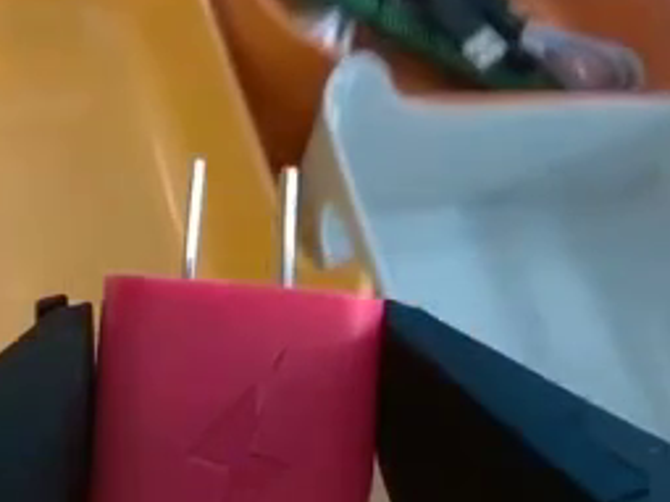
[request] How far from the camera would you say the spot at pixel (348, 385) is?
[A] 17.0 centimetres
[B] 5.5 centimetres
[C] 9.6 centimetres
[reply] C
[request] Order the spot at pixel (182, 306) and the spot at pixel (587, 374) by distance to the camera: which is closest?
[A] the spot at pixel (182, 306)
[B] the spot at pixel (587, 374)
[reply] A
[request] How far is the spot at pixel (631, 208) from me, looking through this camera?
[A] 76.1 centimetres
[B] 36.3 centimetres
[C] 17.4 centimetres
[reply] B
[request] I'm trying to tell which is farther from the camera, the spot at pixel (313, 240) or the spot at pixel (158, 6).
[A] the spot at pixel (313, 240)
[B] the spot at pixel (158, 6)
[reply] B
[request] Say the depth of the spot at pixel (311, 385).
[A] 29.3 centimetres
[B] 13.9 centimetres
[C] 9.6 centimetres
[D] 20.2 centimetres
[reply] C
